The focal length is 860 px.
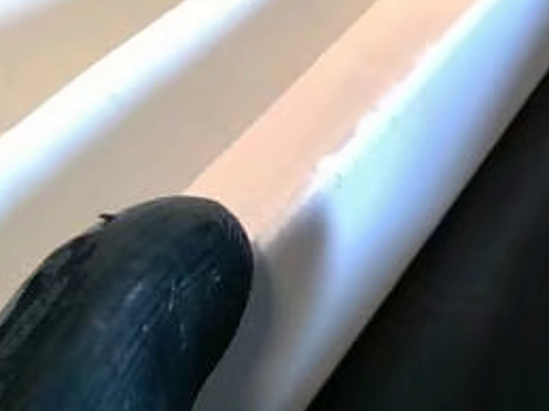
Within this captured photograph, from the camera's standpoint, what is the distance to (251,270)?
0.328 feet

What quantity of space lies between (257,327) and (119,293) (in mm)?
35

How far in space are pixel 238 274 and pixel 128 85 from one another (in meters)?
0.064

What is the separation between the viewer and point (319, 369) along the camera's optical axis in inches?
5.09

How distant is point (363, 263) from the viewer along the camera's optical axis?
0.132 metres

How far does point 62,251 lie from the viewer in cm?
8.3

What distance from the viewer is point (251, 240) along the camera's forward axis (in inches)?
4.17

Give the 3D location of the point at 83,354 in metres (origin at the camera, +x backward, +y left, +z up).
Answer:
(-0.070, 0.014, -0.011)

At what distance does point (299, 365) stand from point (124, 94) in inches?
2.22

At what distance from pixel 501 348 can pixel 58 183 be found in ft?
0.238

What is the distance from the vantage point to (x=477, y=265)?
0.145 metres

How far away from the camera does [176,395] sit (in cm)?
7.9

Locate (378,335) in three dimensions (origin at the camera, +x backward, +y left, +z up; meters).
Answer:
(-0.138, -0.017, -0.021)

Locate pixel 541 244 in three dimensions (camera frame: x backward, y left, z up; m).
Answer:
(-0.144, -0.046, -0.007)

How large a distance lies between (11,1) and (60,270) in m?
0.126

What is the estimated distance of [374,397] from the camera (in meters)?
0.129

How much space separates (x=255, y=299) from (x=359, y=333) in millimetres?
37

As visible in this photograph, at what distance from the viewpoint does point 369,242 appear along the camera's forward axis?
0.131 meters
